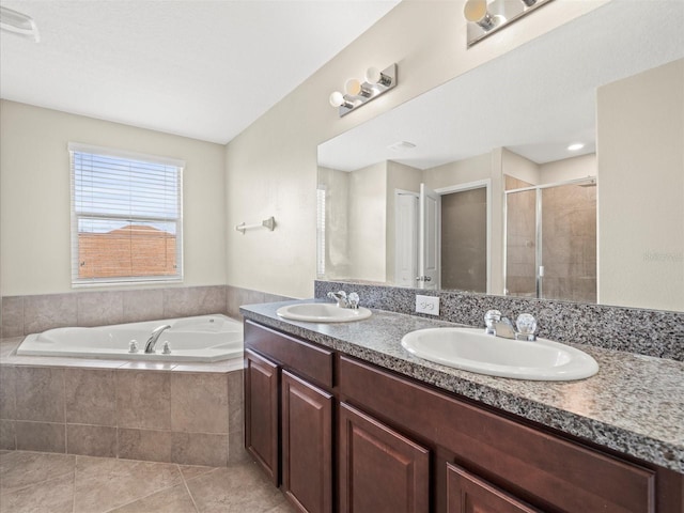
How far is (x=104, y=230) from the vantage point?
3.08 metres

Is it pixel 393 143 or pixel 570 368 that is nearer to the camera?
pixel 570 368

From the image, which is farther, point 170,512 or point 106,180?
point 106,180

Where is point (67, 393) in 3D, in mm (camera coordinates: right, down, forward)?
(-1680, 842, 2068)

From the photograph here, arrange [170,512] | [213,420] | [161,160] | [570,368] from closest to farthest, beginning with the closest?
[570,368], [170,512], [213,420], [161,160]

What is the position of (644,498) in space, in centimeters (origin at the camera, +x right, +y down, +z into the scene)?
(51, 40, 56)

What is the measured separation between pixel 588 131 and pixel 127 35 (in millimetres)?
2327

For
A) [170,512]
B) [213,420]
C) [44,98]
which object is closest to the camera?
[170,512]

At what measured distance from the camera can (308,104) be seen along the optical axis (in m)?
2.40

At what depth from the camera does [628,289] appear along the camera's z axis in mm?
1009

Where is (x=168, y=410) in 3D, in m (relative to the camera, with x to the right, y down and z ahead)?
(-1.04, 0.93, 2.02)

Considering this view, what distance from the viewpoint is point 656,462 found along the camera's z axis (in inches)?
21.1

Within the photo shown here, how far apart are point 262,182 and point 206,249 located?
115 centimetres

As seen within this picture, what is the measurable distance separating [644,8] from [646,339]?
3.13 feet

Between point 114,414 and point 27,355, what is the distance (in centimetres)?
74

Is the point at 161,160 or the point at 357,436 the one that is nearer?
the point at 357,436

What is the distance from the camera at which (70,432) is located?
2086mm

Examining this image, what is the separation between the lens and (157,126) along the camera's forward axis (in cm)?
320

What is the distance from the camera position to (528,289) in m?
1.25

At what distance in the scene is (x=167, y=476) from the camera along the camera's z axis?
191 cm

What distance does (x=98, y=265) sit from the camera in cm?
305

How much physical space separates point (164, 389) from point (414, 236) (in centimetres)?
172

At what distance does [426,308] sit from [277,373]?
2.53ft
